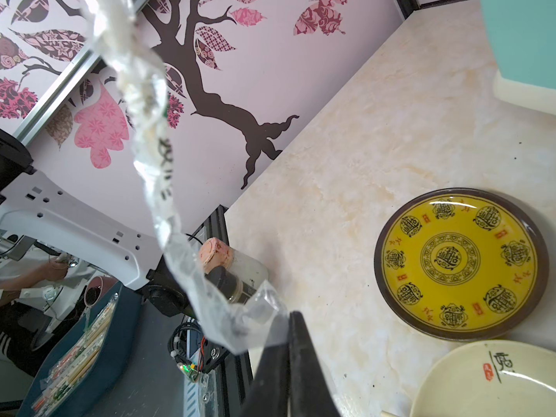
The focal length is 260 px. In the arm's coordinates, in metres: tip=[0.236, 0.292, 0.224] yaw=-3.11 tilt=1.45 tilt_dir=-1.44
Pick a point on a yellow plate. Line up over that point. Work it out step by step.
Yellow plate: at (462, 259)
Where the gripper would land: below the image
Error right in the image ≈ 0.066 m
Error up in the image ≈ 0.124 m
Image right, in the arm's axes = (cos(yaw), sin(yaw)) = (cos(-3.11), sin(-3.11)) = (-1.000, -0.032)
Image up, in the arm's axes = (-sin(yaw), cos(yaw)) = (0.032, -1.000)
Move = error right · image right + error up · image up = 0.066 · (-1.000, -0.032) + 0.124 · (0.032, -1.000) = (-0.062, -0.126) m
Goal = tip + move = (0.236, 0.292) + (-0.062, -0.126) = (0.174, 0.166) m
Length of the move = √((-0.062)² + (-0.126)²) = 0.140 m
Lined up already (within 0.02 m)? 0.140 ≥ 0.02, so no
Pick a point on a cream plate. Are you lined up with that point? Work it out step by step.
Cream plate: at (501, 381)
Where the gripper would land: below the image
Error right in the image ≈ 0.045 m
Error up in the image ≈ 0.032 m
Image right, in the arm's axes = (cos(yaw), sin(yaw)) = (cos(-3.11), sin(-3.11)) = (-1.000, -0.032)
Image up, in the arm's axes = (-sin(yaw), cos(yaw)) = (0.032, -1.000)
Move = error right · image right + error up · image up = 0.045 · (-1.000, -0.032) + 0.032 · (0.032, -1.000) = (-0.044, -0.033) m
Goal = tip + move = (0.236, 0.292) + (-0.044, -0.033) = (0.192, 0.259) m
Length of the move = √((-0.044)² + (-0.033)²) = 0.055 m
Lined up (within 0.02 m)? 0.055 ≥ 0.02, so no
